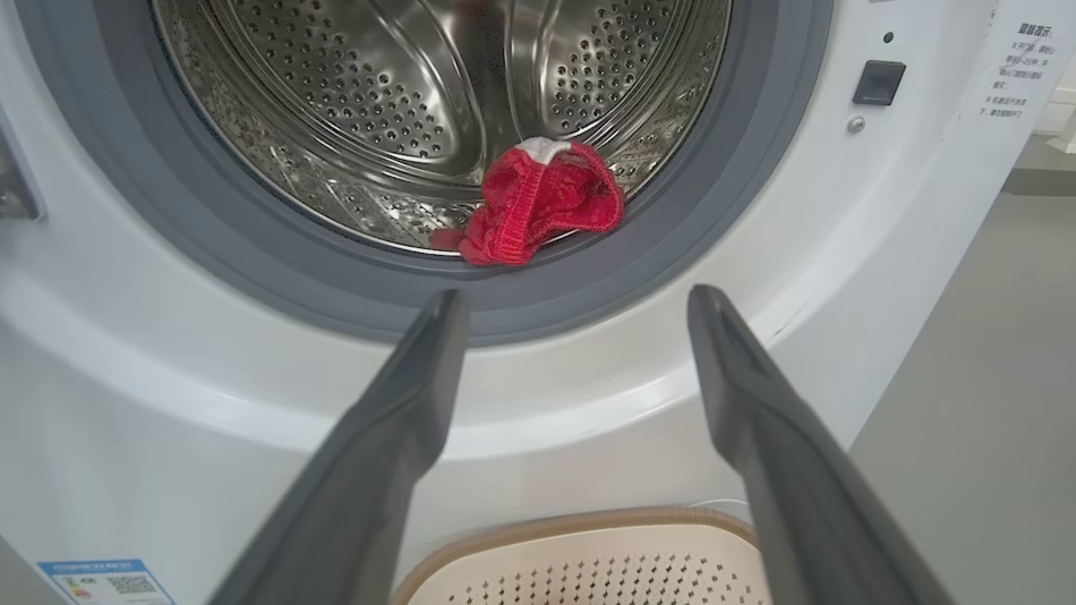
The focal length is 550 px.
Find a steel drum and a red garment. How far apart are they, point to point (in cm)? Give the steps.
Steel drum: at (363, 43), depth ≈ 55.3 cm
Red garment: at (537, 204), depth ≈ 35.0 cm
Difference across the image ≈ 26.7 cm
Depth difference = 55.3 − 35.0 = 20.3 cm
Distance = √(difference across the image² + depth difference²) = √(26.7² + 20.3²) = 33.5 cm
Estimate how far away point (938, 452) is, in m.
0.674
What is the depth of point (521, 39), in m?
0.553
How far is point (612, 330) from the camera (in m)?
0.337
